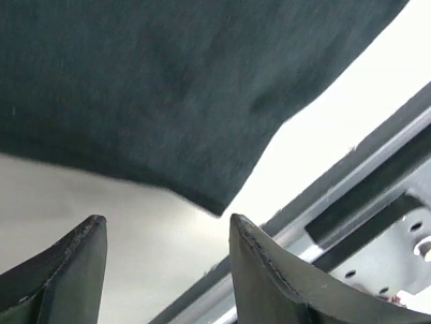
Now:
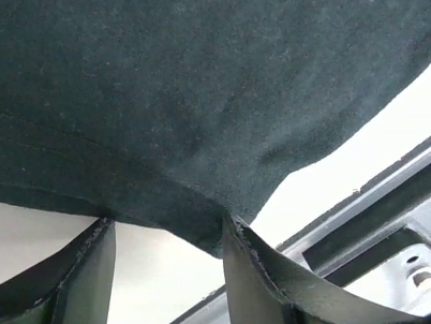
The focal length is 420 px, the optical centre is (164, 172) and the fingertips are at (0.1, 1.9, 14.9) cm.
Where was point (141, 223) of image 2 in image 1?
[138, 177]
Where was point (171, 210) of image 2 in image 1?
[165, 164]
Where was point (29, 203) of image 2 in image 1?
[22, 153]
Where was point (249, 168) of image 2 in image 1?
[240, 116]
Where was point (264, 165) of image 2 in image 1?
[255, 113]
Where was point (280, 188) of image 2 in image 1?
[274, 140]
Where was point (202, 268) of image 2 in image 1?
[201, 232]
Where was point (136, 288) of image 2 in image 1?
[136, 260]
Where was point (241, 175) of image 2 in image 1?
[233, 124]
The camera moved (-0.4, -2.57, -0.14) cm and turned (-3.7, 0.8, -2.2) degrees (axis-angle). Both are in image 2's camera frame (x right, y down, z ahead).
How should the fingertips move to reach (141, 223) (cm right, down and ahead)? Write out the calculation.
In image 1: (138, 177)
Lens distortion: small
With the camera's turn undone = (138, 177) rotated by (3.7, -0.8, 2.2) degrees = (132, 149)
Shift in y = 149 − 223 = -74 px
Pixels from centre = 149 − 172 = -23 px
Depth = (focal length × move down − pixels from centre × move ahead) / shift = (420 × (-2.57) − (-23) × (-0.14)) / (-74) = (-1079.4 − 3.22) / (-74) = -1082.62 / (-74) = 14.6 cm
Right of the camera = (x − centre x) × depth / focal length = (141 − 164) × 14.6 / 420 = -0.8 cm
Down from the camera = (y − centre y) × depth / focal length = (223 − 172) × 14.6 / 420 = 1.8 cm
From the fingertips = (right, down, depth) − fingertips = (-0.8, 1.8, 14.6) − (0.1, 1.9, 14.9) = (-0.9, -0.1, -0.3) cm
Between the fingers? yes
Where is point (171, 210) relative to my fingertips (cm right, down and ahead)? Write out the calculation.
In image 1: (165, 164)
Lens distortion: small
With the camera's turn undone = (165, 164) rotated by (3.7, -0.8, 2.2) degrees = (160, 137)
Shift in y = 137 − 210 = -73 px
Pixels from centre = 137 − 172 = -35 px
Depth = (focal length × move down − pixels from centre × move ahead) / shift = (420 × (-2.57) − (-35) × (-0.14)) / (-73) = (-1079.4 − 4.9) / (-73) = -1084.3 / (-73) = 14.9 cm
Right of the camera = (x − centre x) × depth / focal length = (171 − 164) × 14.9 / 420 = 0.2 cm
Down from the camera = (y − centre y) × depth / focal length = (210 − 172) × 14.9 / 420 = 1.3 cm
From the fingertips = (right, down, depth) − fingertips = (0.2, 1.3, 14.9) − (0.1, 1.9, 14.9) = (0.1, -0.6, 0.0) cm
Between the fingers? yes
